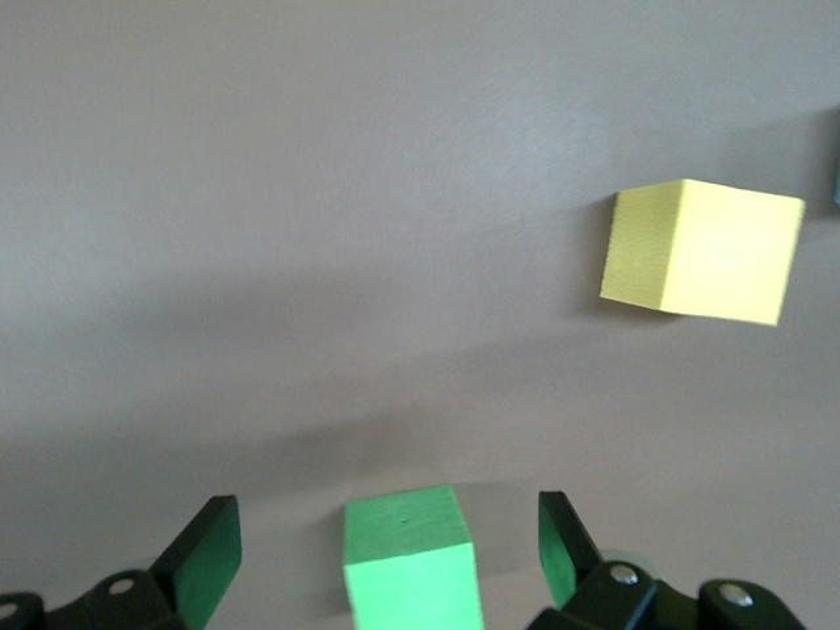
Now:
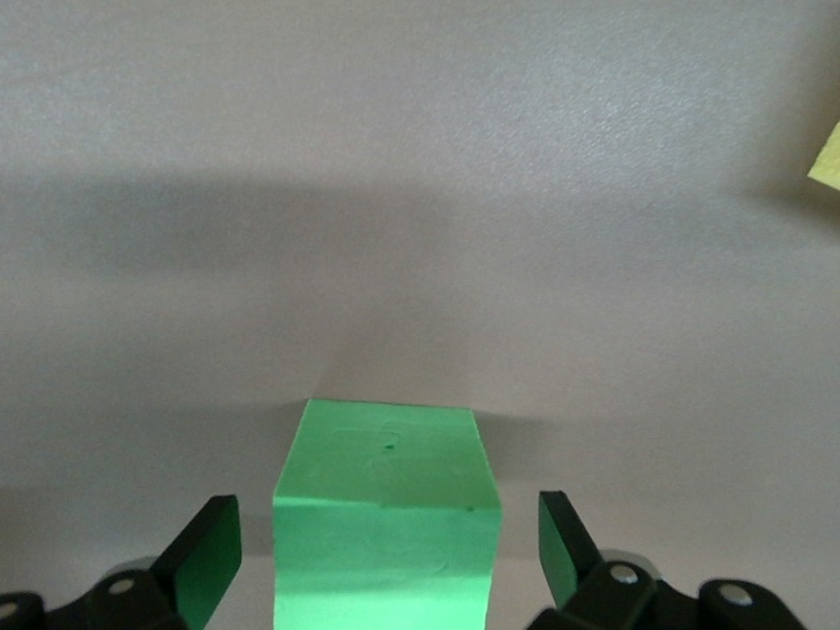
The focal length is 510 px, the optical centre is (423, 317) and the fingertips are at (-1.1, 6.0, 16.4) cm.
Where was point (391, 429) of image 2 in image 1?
[403, 510]
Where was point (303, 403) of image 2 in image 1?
[344, 507]
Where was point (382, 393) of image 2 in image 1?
[391, 487]
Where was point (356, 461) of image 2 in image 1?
[385, 535]
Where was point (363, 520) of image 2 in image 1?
[397, 569]
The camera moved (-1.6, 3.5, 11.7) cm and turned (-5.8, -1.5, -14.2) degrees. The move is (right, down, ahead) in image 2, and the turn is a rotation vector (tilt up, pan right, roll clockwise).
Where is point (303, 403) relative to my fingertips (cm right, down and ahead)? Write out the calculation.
In image 1: (344, 507)
Lens distortion: small, but there's too little parallax to triangulate reliably
Depth by eye ~ 18.7 cm
Right of the camera = (x - centre x) * depth / focal length = (303 - 423) * 18.7 / 510 = -4.4 cm
Down from the camera = (y - centre y) * depth / focal length = (403 - 317) * 18.7 / 510 = 3.2 cm
From the fingertips = (right, down, depth) - fingertips = (-4.4, 3.2, 18.7) - (-1.1, 6.0, 16.4) = (-3.3, -2.8, 2.3) cm
Between the fingers? no
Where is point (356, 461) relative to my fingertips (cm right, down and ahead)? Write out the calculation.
In image 1: (385, 535)
Lens distortion: small
With the camera's turn undone = (385, 535) rotated by (5.8, 1.5, 14.2) degrees = (355, 463)
Disparity in y = 463 - 461 = 2 px, too small to triangulate
Depth by eye ~ 14.9 cm
Right of the camera = (x - centre x) * depth / focal length = (356 - 423) * 14.9 / 510 = -2.0 cm
Down from the camera = (y - centre y) * depth / focal length = (461 - 317) * 14.9 / 510 = 4.2 cm
From the fingertips = (right, down, depth) - fingertips = (-2.0, 4.2, 14.9) - (-1.1, 6.0, 16.4) = (-0.9, -1.8, -1.5) cm
Between the fingers? no
